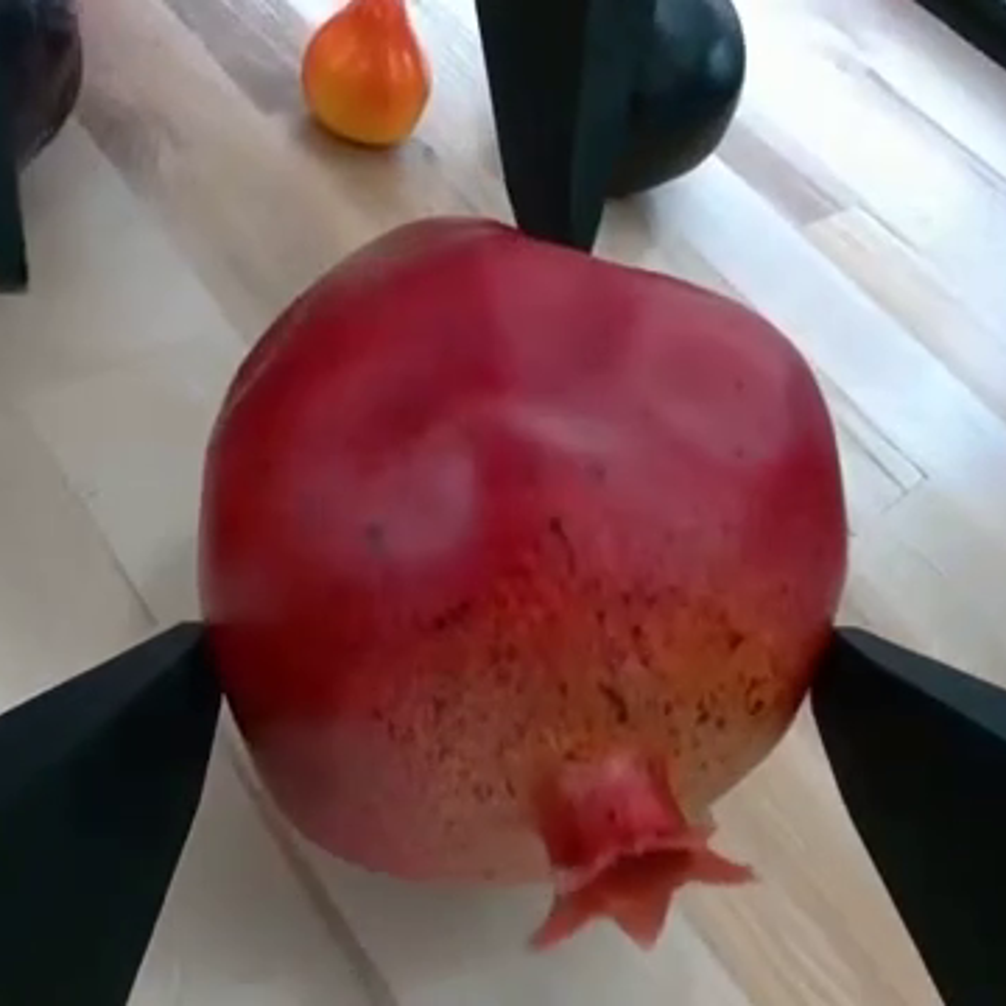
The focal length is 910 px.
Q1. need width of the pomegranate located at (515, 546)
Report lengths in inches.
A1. 2.6

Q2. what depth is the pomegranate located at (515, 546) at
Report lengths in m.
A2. 0.079

